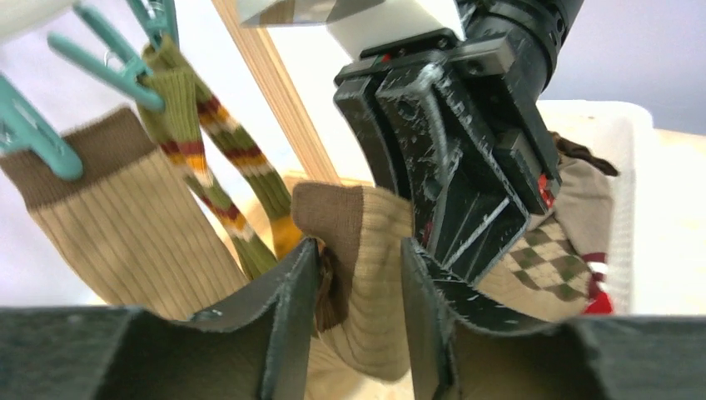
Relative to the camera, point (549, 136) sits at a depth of 5.9 inches.
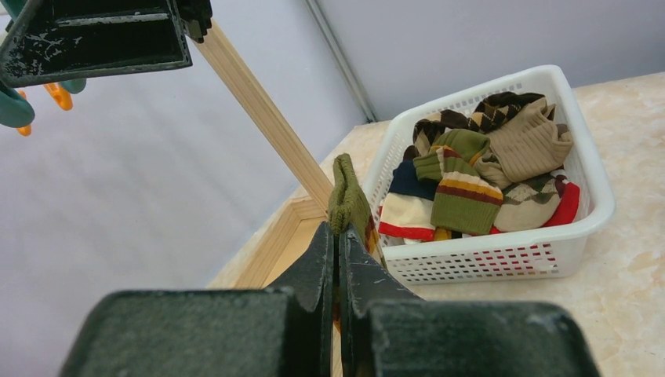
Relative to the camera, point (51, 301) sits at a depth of 21.9 inches.
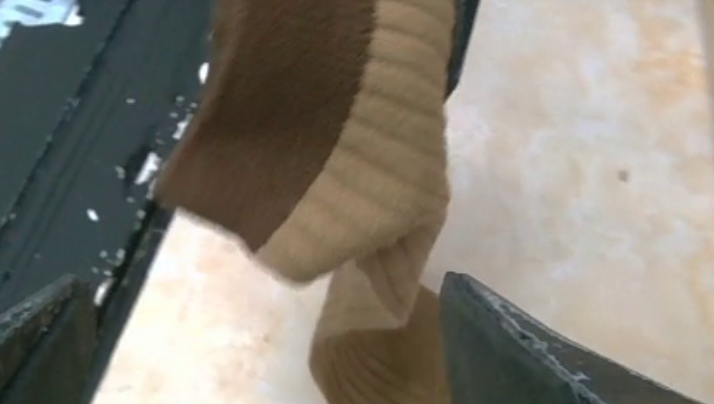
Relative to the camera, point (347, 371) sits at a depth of 12.8 inches.
